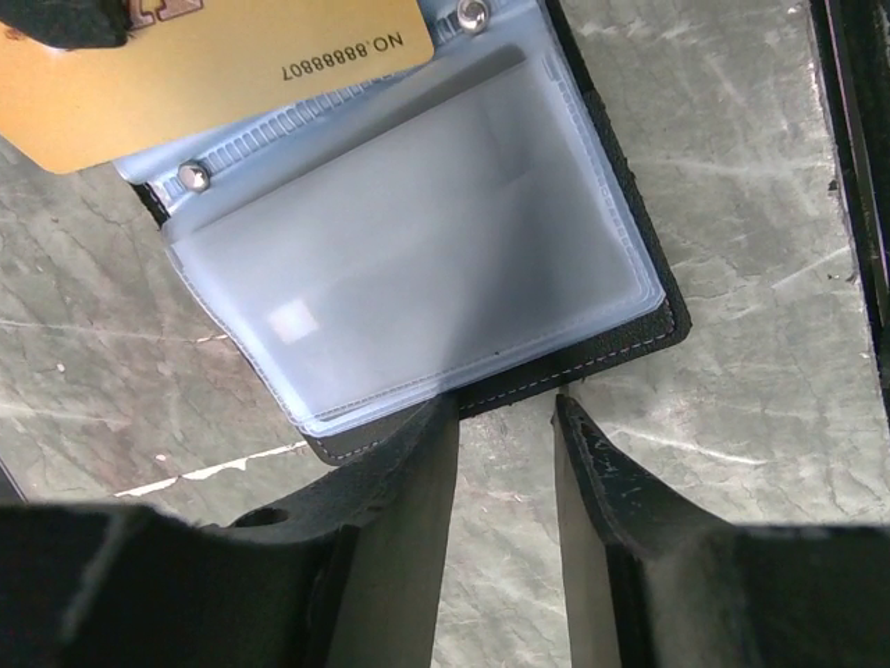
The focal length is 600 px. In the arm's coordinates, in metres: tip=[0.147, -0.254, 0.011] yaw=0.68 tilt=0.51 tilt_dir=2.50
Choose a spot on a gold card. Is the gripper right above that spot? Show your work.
Gold card: pixel (223, 59)
Going straight down, the gripper lands at: (506, 407)
Gap right in the image ~ -0.050 m
Gap up in the image ~ 0.079 m
Image right, in the arm's axes = (cos(yaw), sin(yaw)) = (cos(0.68), sin(0.68)) = (0.778, 0.629)
Image up, in the arm's axes = (-sin(yaw), cos(yaw)) = (-0.629, 0.778)
Move = gap right * image right + gap up * image up = -0.050 * (0.778, 0.629) + 0.079 * (-0.629, 0.778) = (-0.089, 0.030) m
Target = tip + move = (0.147, -0.254) + (-0.089, 0.030) = (0.058, -0.224) m
Length of the move = sqrt((-0.089)**2 + 0.030**2) = 0.094 m
Lined up (within 0.02 m)? 0.094 >= 0.02, so no
